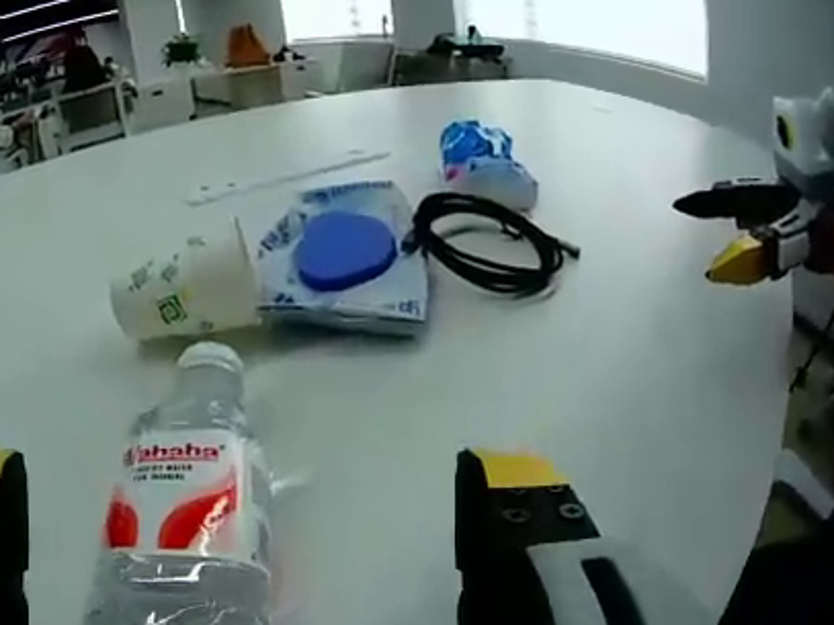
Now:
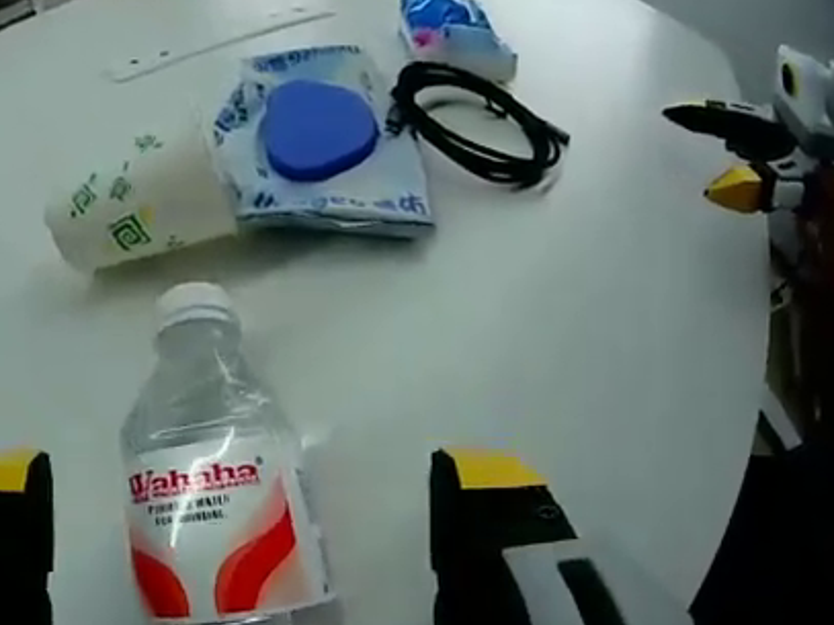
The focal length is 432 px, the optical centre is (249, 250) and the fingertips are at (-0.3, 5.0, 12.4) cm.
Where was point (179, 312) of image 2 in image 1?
[192, 359]
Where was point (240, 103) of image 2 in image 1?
[284, 228]
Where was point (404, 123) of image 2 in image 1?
[418, 244]
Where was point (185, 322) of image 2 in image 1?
[195, 367]
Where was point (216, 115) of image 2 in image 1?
[262, 236]
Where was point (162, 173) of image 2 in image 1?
[204, 266]
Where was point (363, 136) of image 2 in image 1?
[381, 255]
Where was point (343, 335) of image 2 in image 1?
[334, 407]
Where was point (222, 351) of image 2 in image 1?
[222, 395]
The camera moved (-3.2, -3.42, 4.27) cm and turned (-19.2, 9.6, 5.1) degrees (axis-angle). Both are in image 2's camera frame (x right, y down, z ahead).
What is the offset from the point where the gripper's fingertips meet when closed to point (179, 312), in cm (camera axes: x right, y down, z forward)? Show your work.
Same point in image 1: (192, 359)
Lens distortion: small
With the camera's turn undone = (192, 359) rotated by (19.2, -9.6, -5.1) degrees = (122, 221)
Shift in y = 221 - 312 = -91 px
Pixels from centre = 221 - 250 = -29 px
Depth = (focal length * move down - pixels from centre * move ahead) / shift = (432 * (-3.42) - (-29) * 4.27) / (-91) = (-1477.44 - (-123.83)) / (-91) = -1353.61 / (-91) = 14.9 cm
Right of the camera = (x - centre x) * depth / focal length = (179 - 249) * 14.9 / 432 = -2.4 cm
Down from the camera = (y - centre y) * depth / focal length = (312 - 250) * 14.9 / 432 = 2.1 cm
Offset = (right, down, depth) - fingertips = (-2.4, 2.1, 14.9) - (-0.3, 5.0, 12.4) = (-2.1, -2.9, 2.5) cm
Would the fingertips close on that exact spot? no
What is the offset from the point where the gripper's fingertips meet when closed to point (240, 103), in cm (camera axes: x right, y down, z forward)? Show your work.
Same point in image 1: (284, 228)
Lens distortion: small
With the camera's turn undone = (284, 228) rotated by (19.2, -9.6, -5.1) degrees = (202, 74)
Shift in x = 202 - 240 = -38 px
Pixels from centre = 202 - 249 = -47 px
Depth = (focal length * move right - pixels from centre * move ahead) / shift = (432 * (-3.2) - (-47) * 4.27) / (-38) = (-1382.4 - (-200.69)) / (-38) = -1181.71 / (-38) = 31.1 cm
Right of the camera: about -0.7 cm
Down from the camera: about -11.0 cm
Offset = (right, down, depth) - fingertips = (-0.7, -11.0, 31.1) - (-0.3, 5.0, 12.4) = (-0.4, -16.0, 18.7) cm
Would the fingertips close on that exact spot? no
